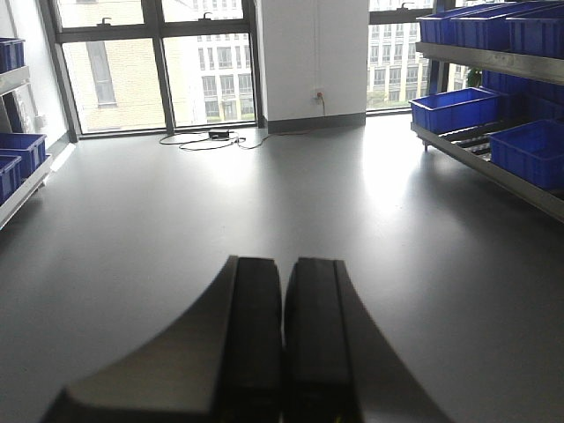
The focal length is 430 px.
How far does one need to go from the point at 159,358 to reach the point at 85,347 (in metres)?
1.523

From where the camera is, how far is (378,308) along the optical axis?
1.500 meters

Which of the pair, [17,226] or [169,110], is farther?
[169,110]

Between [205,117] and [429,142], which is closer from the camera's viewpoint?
[429,142]

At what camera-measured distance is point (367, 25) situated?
345.1 centimetres

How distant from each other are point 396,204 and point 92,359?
1558 mm

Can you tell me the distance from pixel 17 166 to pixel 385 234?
184.4 centimetres

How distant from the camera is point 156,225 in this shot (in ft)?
7.155

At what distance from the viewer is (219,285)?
0.104 m

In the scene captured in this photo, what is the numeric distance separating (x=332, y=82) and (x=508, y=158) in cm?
185.5

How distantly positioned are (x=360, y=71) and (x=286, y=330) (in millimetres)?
3693

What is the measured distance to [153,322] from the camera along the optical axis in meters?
1.496

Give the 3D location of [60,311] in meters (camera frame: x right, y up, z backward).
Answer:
(-0.765, -0.430, -1.587)

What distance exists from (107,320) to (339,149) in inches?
81.46

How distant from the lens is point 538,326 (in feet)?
4.518

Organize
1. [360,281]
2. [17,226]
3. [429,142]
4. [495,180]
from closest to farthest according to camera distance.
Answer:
[360,281] < [495,180] < [17,226] < [429,142]

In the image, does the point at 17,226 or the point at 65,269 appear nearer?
the point at 65,269

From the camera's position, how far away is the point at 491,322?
141.2 centimetres

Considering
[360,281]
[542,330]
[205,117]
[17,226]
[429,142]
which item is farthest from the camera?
[205,117]

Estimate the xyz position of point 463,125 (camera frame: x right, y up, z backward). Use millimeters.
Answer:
(1143, 401, -2619)

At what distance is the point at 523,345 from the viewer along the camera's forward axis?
1309mm

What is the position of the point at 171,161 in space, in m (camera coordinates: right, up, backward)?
(-0.713, 0.219, -3.085)

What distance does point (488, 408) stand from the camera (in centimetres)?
111.9
